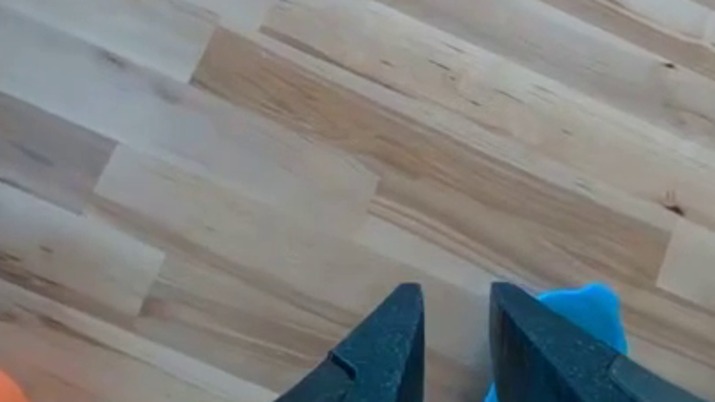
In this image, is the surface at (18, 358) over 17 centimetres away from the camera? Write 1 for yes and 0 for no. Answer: 1
